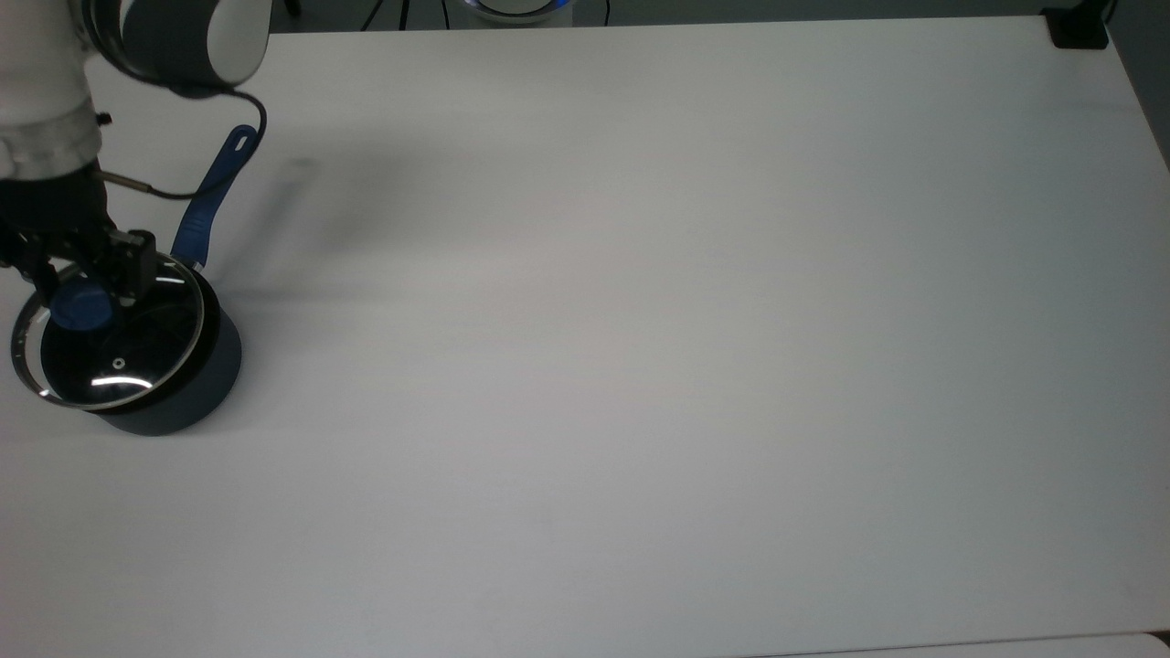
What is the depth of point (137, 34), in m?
0.55
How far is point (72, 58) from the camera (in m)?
0.56
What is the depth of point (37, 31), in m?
0.52
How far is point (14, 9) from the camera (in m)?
0.50
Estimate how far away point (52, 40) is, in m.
0.53
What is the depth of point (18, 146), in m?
0.56
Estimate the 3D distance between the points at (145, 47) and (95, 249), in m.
0.20
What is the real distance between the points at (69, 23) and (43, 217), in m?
0.15
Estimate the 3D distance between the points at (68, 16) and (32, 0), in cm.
3.8
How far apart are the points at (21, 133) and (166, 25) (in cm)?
12.9
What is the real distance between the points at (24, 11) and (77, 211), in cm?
16.4
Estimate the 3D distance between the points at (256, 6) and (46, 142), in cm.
17.3
